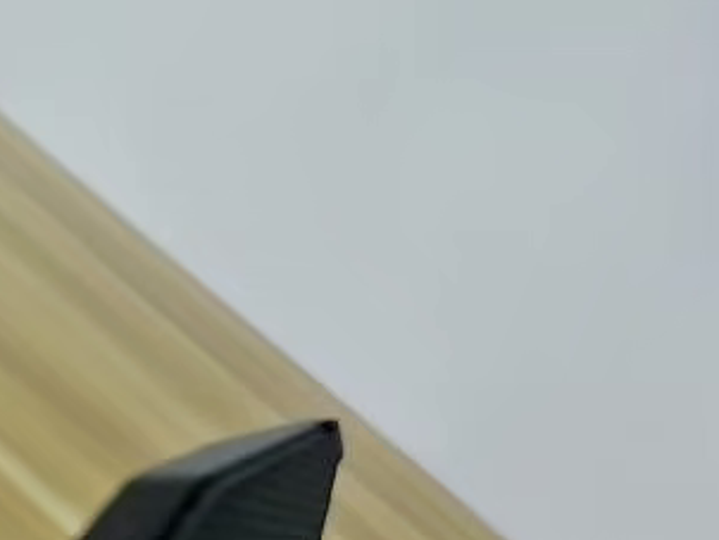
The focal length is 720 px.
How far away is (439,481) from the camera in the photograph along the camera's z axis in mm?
623

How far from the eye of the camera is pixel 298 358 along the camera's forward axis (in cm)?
67.1

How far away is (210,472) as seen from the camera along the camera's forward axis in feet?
0.235

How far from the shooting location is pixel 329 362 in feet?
2.172

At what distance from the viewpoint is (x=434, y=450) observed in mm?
621

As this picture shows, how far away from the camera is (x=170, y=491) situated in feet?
0.225
